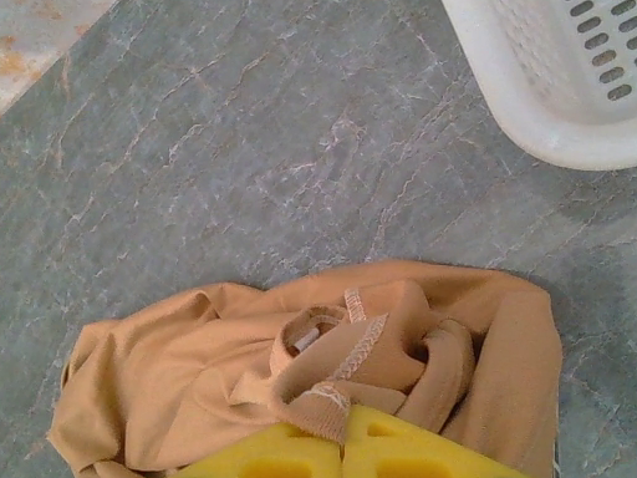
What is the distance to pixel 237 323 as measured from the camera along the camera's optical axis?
11.94 inches

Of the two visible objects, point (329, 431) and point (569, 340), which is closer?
point (329, 431)

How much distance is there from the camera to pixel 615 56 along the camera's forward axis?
0.23 meters

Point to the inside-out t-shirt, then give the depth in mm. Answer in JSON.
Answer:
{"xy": [192, 369], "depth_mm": 317}

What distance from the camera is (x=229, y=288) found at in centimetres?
32.9

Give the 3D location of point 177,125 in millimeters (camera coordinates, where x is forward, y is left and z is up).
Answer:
(374, 106, 86)

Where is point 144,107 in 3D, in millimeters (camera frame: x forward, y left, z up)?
(393, 137, 104)

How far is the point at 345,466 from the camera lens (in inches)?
2.67

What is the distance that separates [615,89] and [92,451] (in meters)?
0.40

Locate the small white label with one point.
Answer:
[305, 341]

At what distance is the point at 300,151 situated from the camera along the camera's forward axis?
12.55 inches

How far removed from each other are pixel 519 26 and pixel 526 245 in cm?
10.8

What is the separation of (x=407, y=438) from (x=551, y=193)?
0.673 ft

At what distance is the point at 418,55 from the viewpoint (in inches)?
11.10

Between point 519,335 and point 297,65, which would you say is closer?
point 519,335

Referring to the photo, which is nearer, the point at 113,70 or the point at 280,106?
the point at 280,106

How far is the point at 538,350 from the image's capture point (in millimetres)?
192

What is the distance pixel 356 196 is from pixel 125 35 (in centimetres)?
25.6

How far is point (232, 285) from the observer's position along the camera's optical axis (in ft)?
1.08
